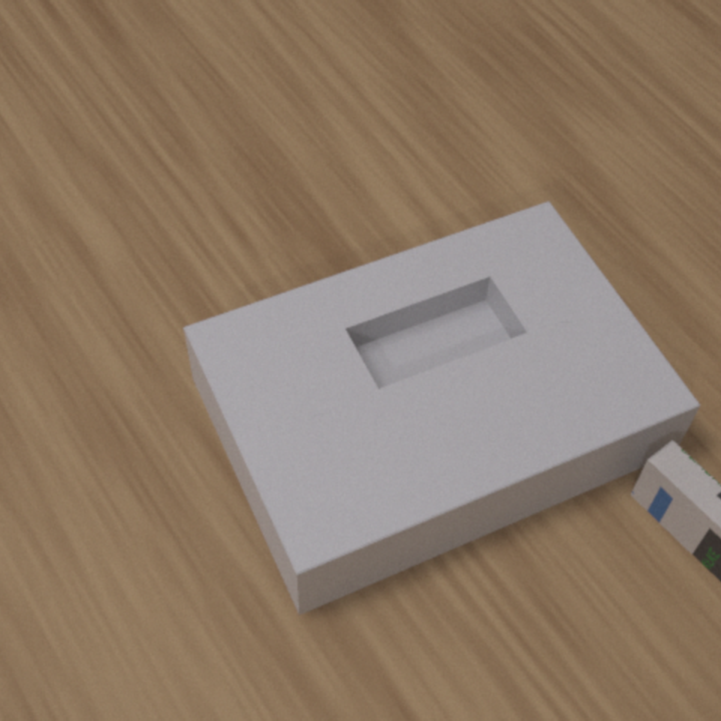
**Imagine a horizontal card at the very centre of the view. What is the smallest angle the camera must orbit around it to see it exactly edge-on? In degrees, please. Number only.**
56

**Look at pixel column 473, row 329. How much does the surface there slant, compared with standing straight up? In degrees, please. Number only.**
90

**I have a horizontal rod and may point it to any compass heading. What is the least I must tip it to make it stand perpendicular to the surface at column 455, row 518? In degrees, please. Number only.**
0

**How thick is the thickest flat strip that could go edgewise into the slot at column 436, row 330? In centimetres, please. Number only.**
3

